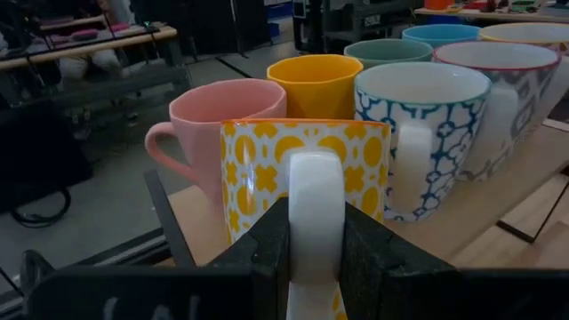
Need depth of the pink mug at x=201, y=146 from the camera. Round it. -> 0.2 meters.
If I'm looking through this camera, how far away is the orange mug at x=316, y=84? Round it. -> 0.2 meters.
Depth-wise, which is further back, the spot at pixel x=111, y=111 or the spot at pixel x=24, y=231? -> The spot at pixel x=111, y=111.
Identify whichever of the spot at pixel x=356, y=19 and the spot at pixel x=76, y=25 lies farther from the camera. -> The spot at pixel x=356, y=19.
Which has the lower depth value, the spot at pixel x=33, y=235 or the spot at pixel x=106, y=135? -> The spot at pixel x=33, y=235.
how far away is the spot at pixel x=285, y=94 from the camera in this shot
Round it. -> 0.2 meters.
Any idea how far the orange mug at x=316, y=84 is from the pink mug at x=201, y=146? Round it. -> 0.1 meters.
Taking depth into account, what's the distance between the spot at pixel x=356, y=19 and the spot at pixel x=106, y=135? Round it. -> 3.0 meters.
